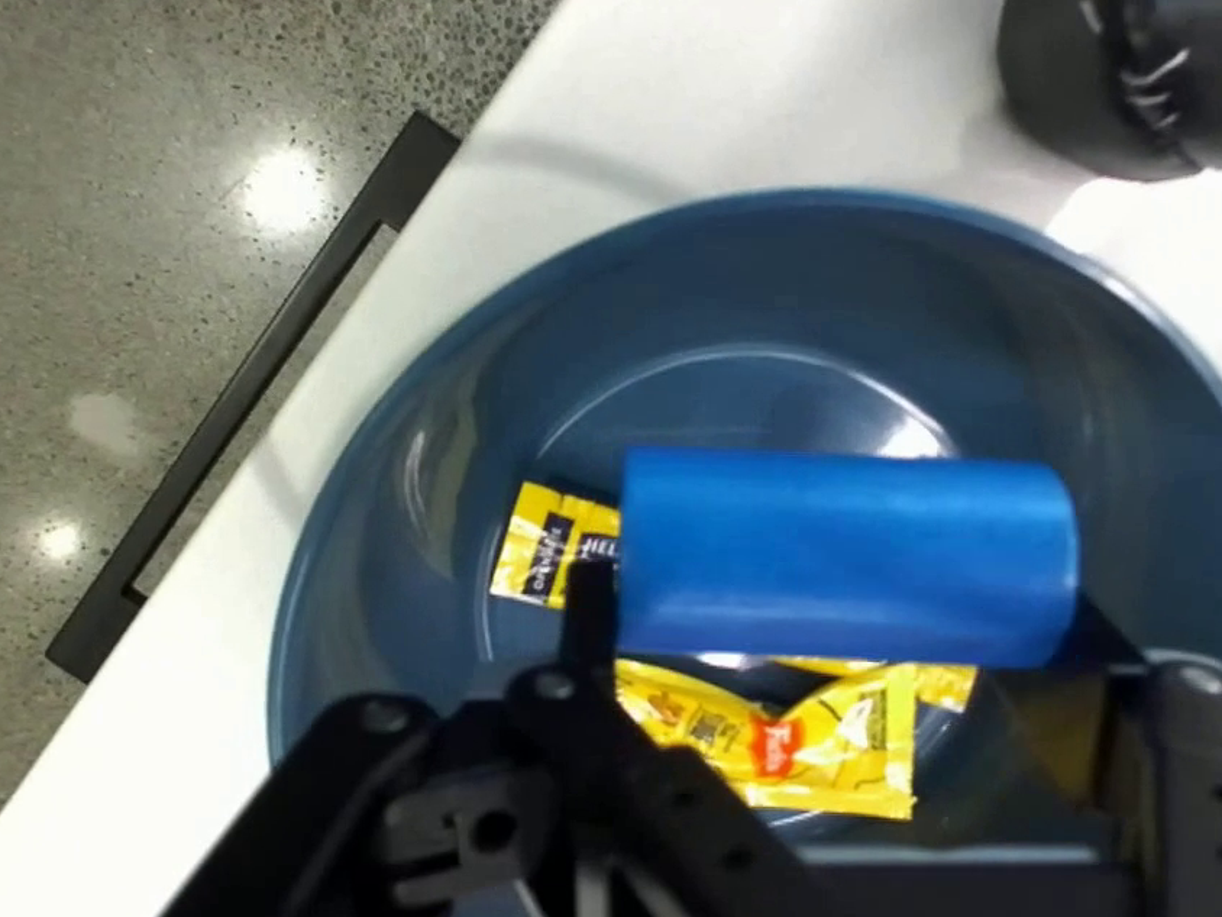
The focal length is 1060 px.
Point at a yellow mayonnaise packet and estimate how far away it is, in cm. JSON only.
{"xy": [563, 529], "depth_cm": 22.1}
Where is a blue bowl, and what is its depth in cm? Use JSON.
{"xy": [782, 319], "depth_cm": 21.0}
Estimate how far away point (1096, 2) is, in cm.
16.7
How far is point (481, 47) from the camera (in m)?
1.012
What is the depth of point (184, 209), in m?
1.039
